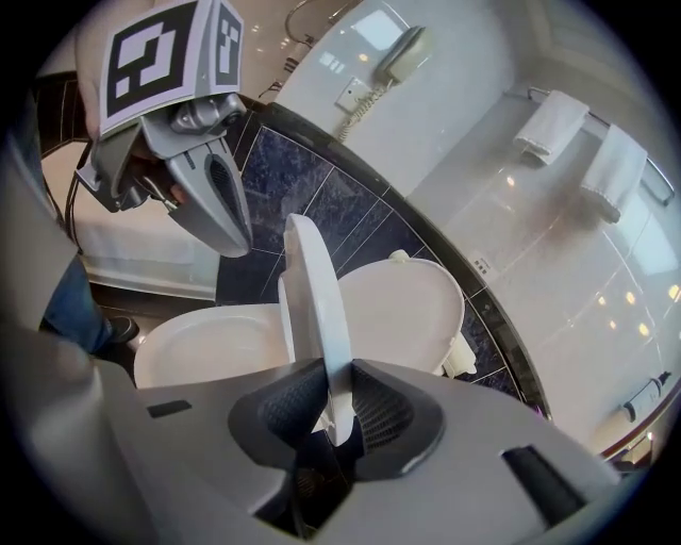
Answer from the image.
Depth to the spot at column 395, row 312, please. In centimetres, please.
37.5 cm

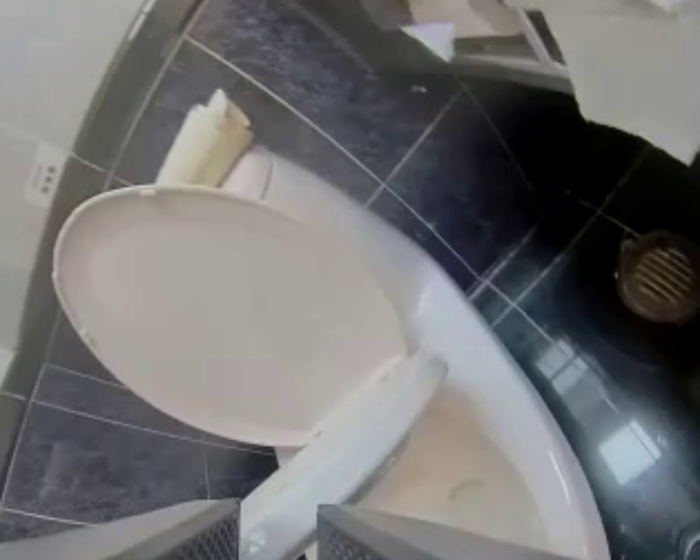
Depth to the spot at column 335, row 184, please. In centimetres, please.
59.5 cm

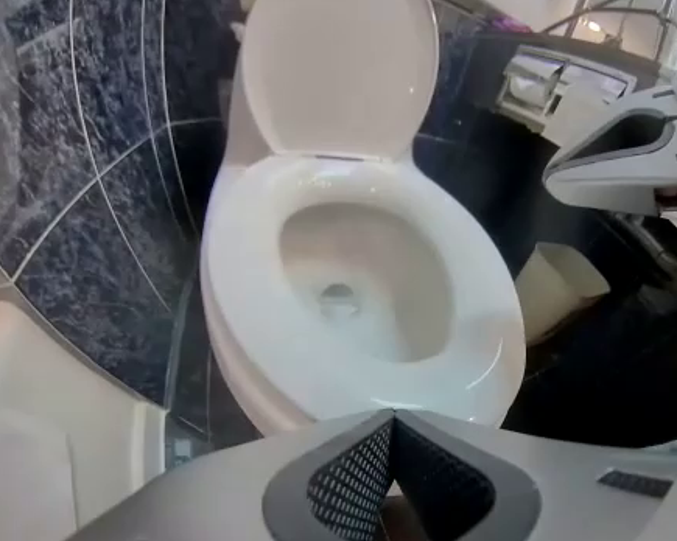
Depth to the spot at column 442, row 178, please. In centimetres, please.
80.0 cm

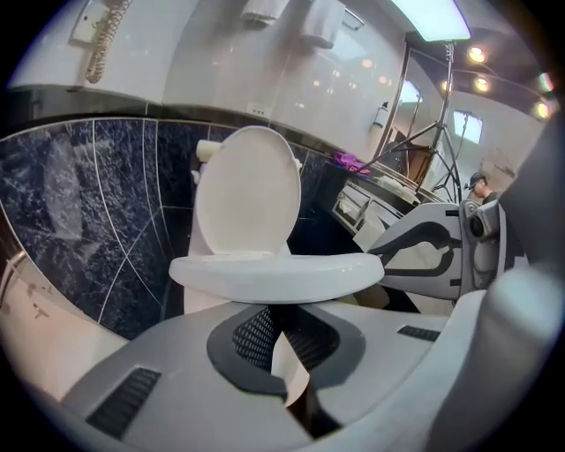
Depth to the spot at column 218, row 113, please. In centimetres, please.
41.1 cm

